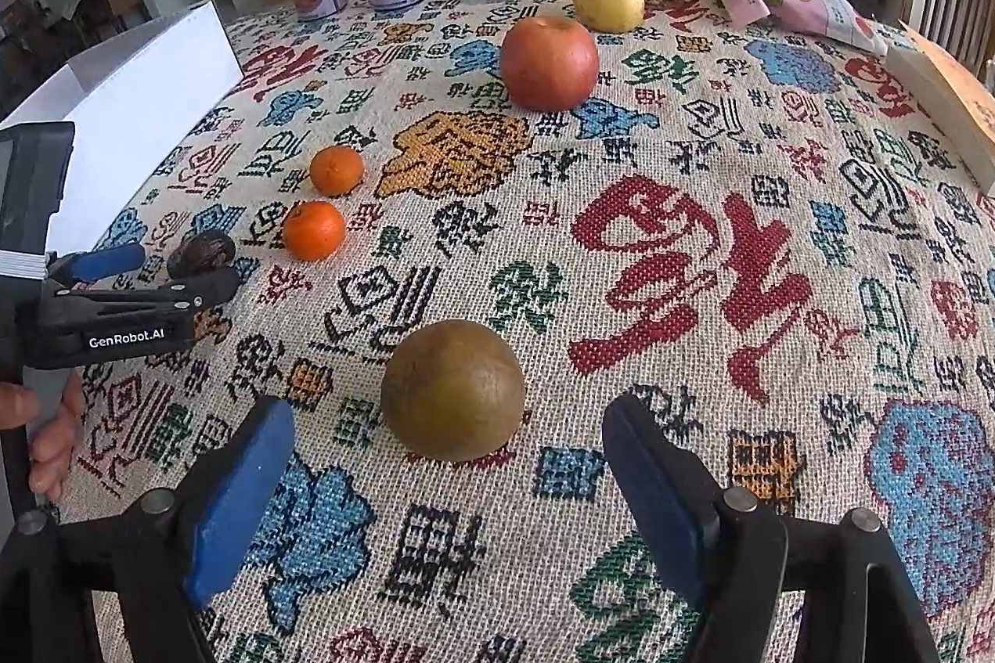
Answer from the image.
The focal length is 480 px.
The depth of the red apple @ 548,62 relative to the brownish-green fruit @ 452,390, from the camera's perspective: farther.
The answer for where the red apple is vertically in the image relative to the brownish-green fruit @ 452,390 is up.
